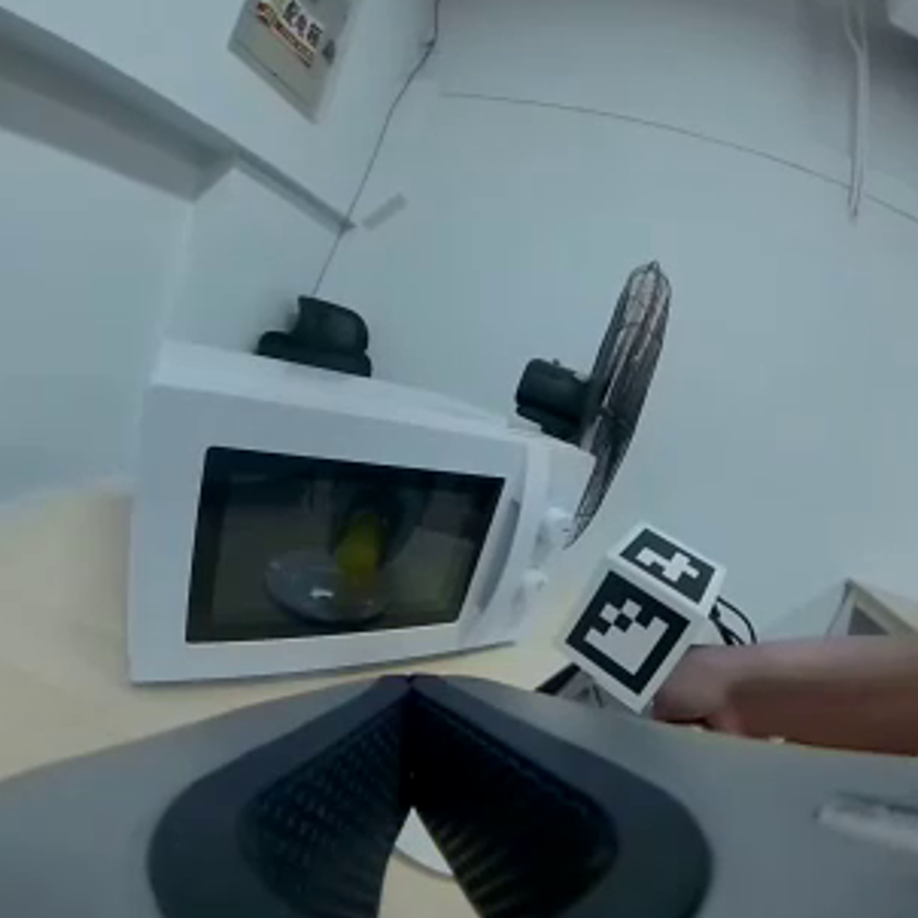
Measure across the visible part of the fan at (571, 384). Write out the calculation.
True span ≈ 31.5 cm
Opposite edges: (526, 366), (639, 412)
Apparent span = √((639 − 526)² + (412 − 366)²) = 122 px
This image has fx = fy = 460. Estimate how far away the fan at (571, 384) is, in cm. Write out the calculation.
Distance = focal length × true span ÷ apparent span = 460 × 31.5 ÷ 122 = 118.8 cm
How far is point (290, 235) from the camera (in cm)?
142.8
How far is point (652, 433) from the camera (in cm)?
149.2
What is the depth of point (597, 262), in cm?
147.8
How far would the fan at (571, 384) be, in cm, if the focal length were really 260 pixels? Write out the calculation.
Distance = focal length × true span ÷ apparent span = 260 × 31.5 ÷ 122 = 67.1 cm
